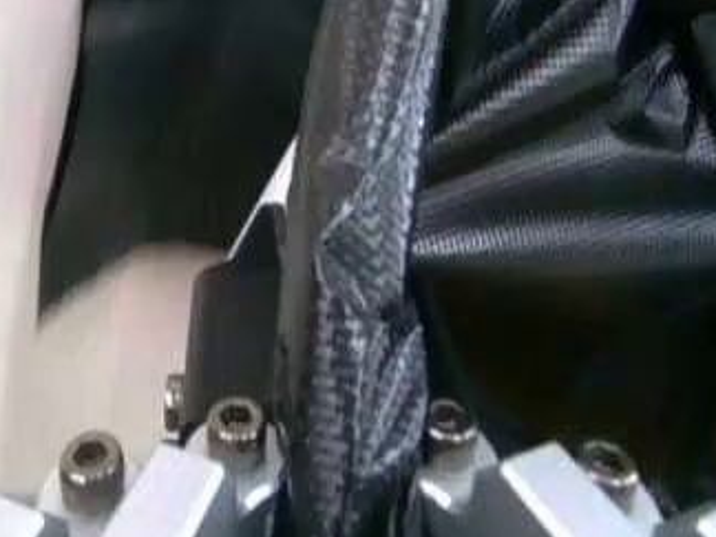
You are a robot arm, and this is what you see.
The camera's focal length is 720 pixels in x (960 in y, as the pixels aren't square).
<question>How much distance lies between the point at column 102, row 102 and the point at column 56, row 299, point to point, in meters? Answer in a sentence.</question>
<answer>In the real scene, the point at column 102, row 102 and the point at column 56, row 299 are separated by 0.08 m, point to point.</answer>
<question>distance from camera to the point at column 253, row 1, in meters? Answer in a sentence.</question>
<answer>Looking through the camera, the point at column 253, row 1 is about 0.28 m away.</answer>
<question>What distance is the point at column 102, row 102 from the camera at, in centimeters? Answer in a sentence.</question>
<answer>Seen from the camera, the point at column 102, row 102 lies at a depth of 27 cm.</answer>
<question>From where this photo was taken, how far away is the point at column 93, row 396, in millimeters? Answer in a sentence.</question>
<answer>The camera is separated from the point at column 93, row 396 by 400 mm.</answer>
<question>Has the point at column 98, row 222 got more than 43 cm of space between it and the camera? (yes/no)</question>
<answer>no</answer>
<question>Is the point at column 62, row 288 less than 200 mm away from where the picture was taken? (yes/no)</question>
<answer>no</answer>
